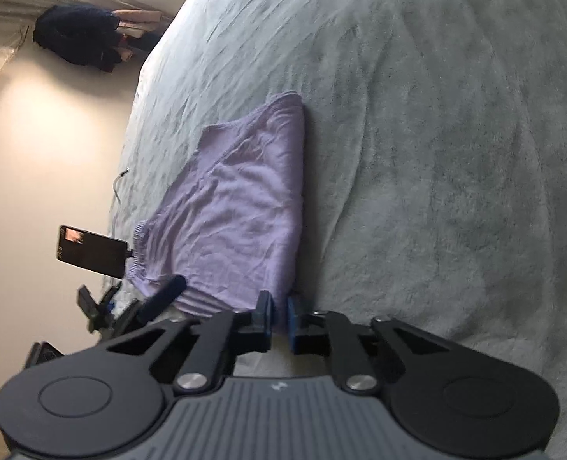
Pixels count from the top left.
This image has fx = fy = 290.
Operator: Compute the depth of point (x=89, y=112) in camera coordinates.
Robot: 72.7 inches.
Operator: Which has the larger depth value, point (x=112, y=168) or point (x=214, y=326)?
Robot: Point (x=112, y=168).
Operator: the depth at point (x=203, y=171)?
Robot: 12.1 inches.
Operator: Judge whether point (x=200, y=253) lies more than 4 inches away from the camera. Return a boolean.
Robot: True
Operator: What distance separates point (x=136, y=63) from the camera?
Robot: 87.3 inches.
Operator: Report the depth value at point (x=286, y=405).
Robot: 2.0 inches.
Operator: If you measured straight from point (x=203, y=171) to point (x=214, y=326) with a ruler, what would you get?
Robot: 9.9 inches.
